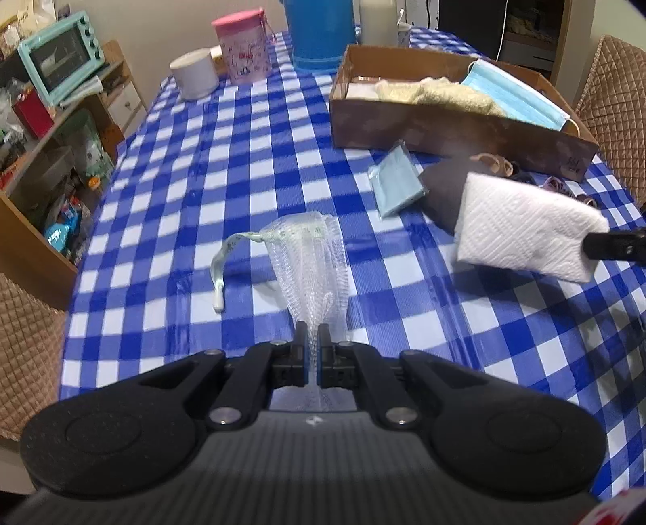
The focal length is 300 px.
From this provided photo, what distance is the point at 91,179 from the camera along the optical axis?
831 millimetres

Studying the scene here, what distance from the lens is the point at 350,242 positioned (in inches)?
10.21

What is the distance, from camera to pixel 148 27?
821 millimetres

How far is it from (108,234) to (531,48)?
3.715m

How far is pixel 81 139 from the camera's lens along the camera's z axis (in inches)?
31.62

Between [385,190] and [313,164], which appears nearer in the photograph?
[385,190]

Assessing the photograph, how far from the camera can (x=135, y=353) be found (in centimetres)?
22.4

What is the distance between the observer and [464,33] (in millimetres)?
721

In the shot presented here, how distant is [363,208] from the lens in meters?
0.279

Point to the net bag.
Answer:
(310,266)

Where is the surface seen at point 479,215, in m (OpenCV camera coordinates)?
(0.113, -0.028, 0.182)

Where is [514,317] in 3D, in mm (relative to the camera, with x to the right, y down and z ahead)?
(162, 49, 200)

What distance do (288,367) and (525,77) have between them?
1.816 ft

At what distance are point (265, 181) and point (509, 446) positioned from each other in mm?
315

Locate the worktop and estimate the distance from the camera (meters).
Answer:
(250, 169), 0.334 meters

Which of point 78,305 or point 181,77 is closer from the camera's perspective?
point 78,305

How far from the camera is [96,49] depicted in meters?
0.759

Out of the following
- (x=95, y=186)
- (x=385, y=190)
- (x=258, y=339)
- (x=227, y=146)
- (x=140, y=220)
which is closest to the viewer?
(x=258, y=339)

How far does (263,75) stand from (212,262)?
1.378ft
